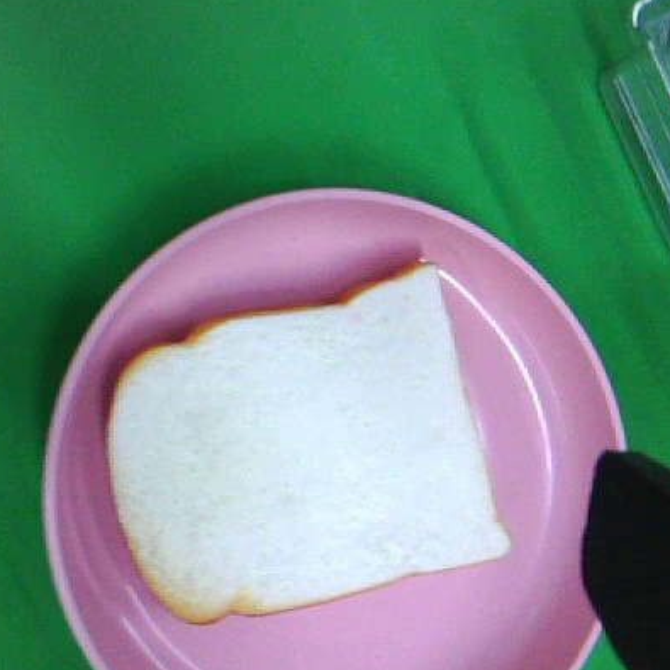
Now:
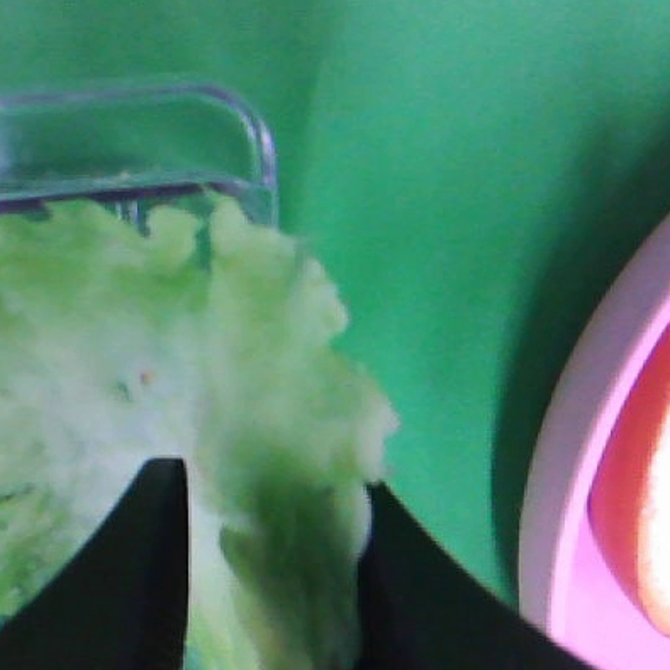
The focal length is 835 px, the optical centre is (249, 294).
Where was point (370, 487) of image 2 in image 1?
on the gripper
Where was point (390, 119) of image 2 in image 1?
out of view
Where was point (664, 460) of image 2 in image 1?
[122, 514]
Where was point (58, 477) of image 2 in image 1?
out of view
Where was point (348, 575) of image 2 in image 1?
on the gripper
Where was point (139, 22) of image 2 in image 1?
out of view
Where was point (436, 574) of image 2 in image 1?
on the gripper
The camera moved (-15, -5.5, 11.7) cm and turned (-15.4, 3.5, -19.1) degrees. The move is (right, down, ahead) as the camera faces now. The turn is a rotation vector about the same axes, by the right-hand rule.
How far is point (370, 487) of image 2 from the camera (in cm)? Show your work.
Same point in image 1: it moves with the camera, so can't triangulate
Estimated depth ≈ 10.2 cm
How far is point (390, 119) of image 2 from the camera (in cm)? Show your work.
Same point in image 1: out of view, so can't triangulate
Estimated depth ≈ 16.1 cm
